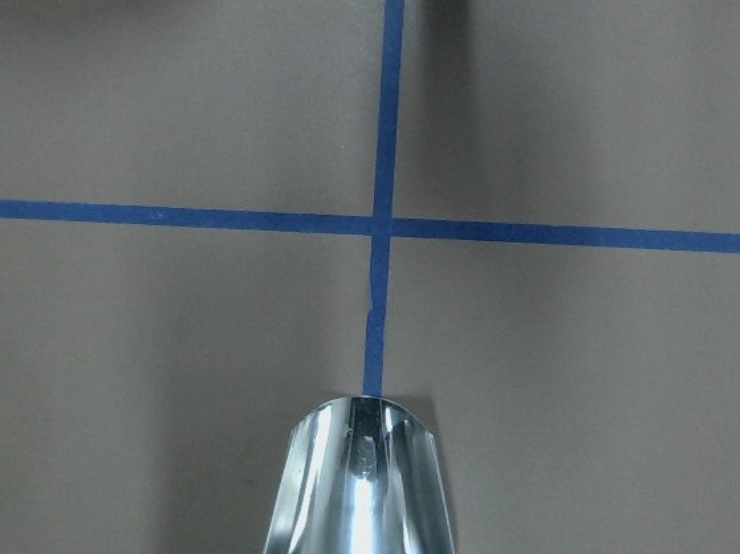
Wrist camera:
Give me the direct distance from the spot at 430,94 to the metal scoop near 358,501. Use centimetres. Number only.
21.3

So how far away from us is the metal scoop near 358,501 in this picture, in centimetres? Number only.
30.3

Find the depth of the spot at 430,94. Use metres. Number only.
0.326

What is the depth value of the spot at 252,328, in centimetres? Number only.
32.8

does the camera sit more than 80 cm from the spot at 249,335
nope

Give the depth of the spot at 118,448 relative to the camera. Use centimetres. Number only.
33.0

